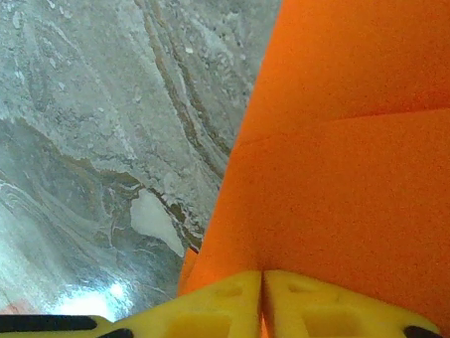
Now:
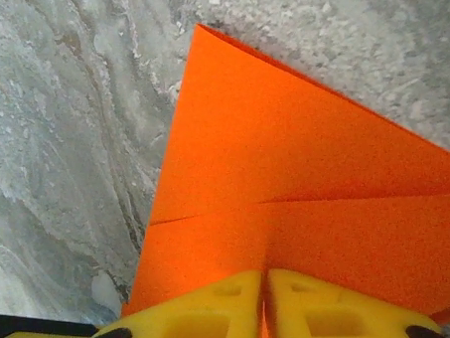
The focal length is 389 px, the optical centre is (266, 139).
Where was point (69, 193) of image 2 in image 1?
[87, 91]
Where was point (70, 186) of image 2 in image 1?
[88, 81]
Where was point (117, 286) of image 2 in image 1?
[168, 207]
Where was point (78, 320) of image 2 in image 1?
[115, 258]
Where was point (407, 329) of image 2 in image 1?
on the gripper
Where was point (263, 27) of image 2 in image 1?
out of view
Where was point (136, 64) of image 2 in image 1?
out of view
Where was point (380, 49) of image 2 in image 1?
out of view
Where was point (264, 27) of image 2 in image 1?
out of view
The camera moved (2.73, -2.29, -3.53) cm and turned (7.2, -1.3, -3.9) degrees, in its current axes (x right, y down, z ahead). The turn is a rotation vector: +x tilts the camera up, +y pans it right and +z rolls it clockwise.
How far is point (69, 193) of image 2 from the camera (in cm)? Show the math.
In image 1: (87, 91)
Lens distortion: small
Corrected for the turn = (87, 91) rotated by (-7.2, 1.3, 3.9) degrees = (101, 129)
Shift in y = 129 − 193 = -64 px
Pixels from centre = 129 − 139 = -10 px
Depth = (focal length × move down − pixels from centre × move ahead) / shift = (389 × (-2.29) − (-10) × (-3.53)) / (-64) = (-890.81 − 35.3) / (-64) = -926.11 / (-64) = 14.5 cm
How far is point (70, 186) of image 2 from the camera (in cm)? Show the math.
In image 1: (88, 81)
Lens distortion: small
Corrected for the turn = (88, 81) rotated by (-7.2, 1.3, 3.9) degrees = (103, 119)
Shift in y = 119 − 186 = -67 px
Pixels from centre = 119 − 139 = -20 px
Depth = (focal length × move down − pixels from centre × move ahead) / shift = (389 × (-2.29) − (-20) × (-3.53)) / (-67) = (-890.81 − 70.6) / (-67) = -961.41 / (-67) = 14.3 cm
